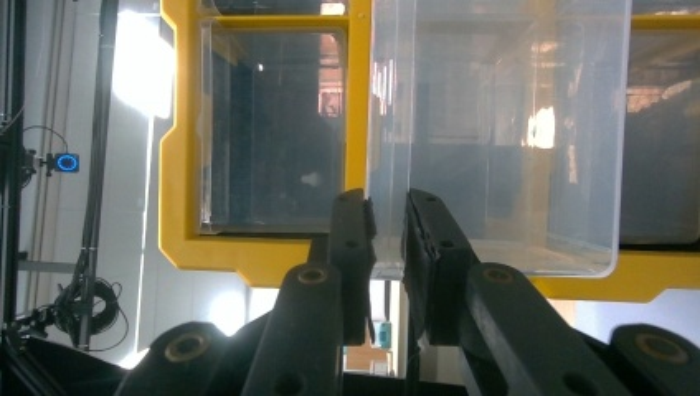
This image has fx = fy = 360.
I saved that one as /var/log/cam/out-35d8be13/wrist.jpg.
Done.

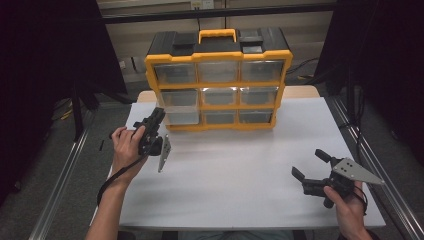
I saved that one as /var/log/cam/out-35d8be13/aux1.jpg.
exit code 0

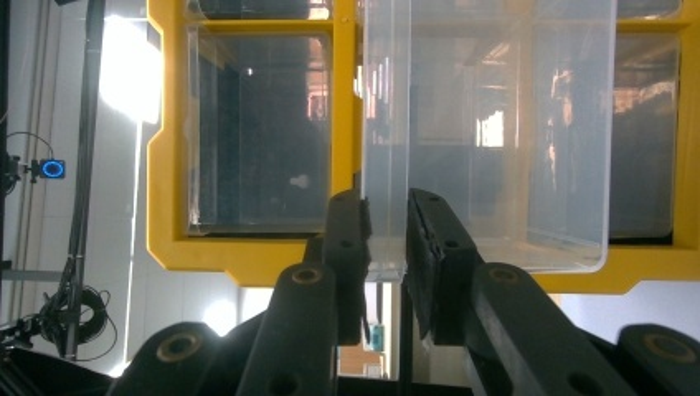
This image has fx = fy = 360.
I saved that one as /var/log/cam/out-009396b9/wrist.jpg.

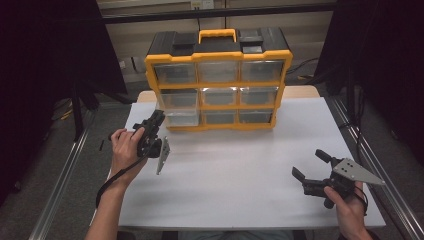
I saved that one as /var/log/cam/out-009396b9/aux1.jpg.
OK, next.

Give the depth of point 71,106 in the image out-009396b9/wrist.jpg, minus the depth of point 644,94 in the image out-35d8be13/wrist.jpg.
178.2 cm

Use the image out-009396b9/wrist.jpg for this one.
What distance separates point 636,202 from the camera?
about 20.3 cm

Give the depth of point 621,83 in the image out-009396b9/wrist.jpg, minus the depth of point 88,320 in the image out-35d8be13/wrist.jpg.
-147.5 cm

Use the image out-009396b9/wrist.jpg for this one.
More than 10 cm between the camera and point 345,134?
yep

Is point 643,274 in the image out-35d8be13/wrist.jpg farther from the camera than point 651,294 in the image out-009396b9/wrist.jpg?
nope

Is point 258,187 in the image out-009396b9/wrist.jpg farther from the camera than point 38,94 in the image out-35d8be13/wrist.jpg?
nope

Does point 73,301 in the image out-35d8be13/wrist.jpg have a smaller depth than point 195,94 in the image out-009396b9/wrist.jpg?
nope

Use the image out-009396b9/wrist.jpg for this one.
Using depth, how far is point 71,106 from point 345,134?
about 240.6 cm

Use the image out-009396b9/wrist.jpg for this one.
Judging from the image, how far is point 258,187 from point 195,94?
about 6.2 cm

